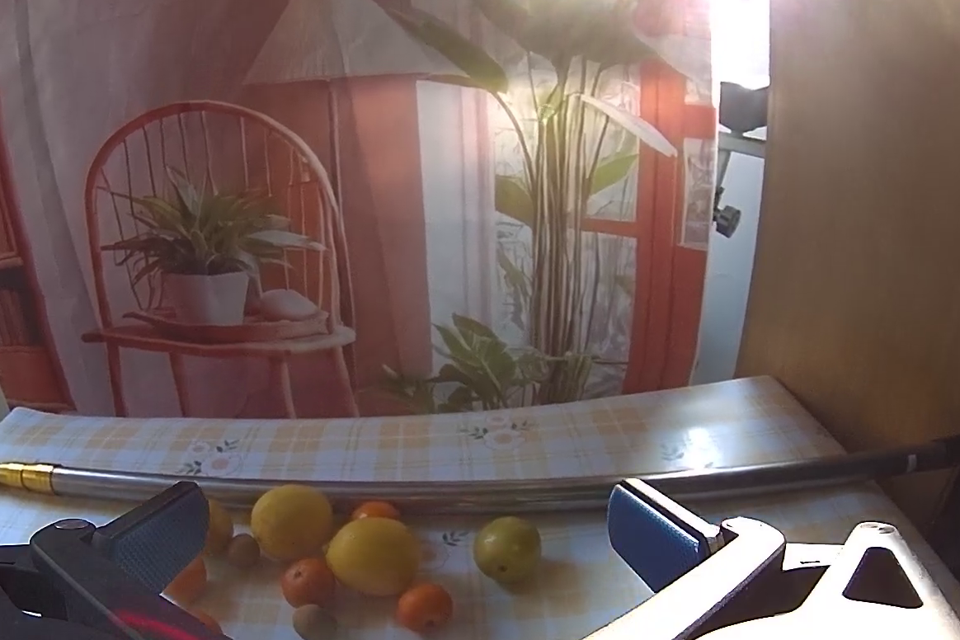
(1) How wide must the gripper open to fit around the green-yellow fruit at (508, 548)? Measure in cm. Digits only.
Solution: 4.6
(2) What is the direct line distance between the lemon at (293, 518) and the small orange at (425, 607)? Measure in cm. Digits only.
Solution: 11.8
(3) depth of the small orange at (425, 607)
Measure in cm. Digits only.
Solution: 36.5
(4) what depth is the green-yellow fruit at (508, 548) at
Measure in cm. Digits only.
Solution: 39.3
